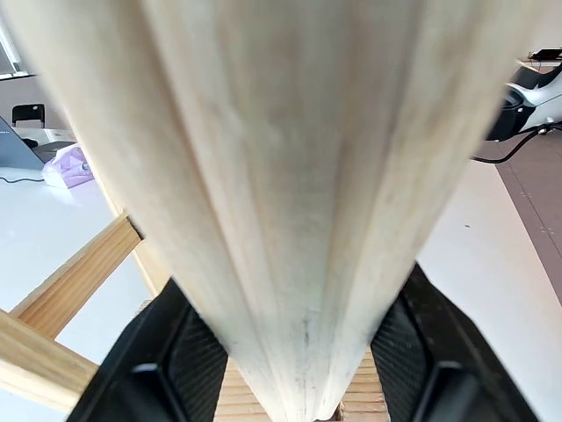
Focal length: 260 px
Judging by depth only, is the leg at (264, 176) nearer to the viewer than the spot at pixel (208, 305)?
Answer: yes
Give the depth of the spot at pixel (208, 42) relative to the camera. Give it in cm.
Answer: Looks like 3.0cm.
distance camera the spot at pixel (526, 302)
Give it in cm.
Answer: I'd say 28.5cm.
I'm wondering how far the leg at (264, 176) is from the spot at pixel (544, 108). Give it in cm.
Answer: approx 40.6cm
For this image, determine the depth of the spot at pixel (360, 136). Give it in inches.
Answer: The camera is 1.4in from the spot at pixel (360, 136).
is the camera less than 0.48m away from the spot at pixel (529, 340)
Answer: yes
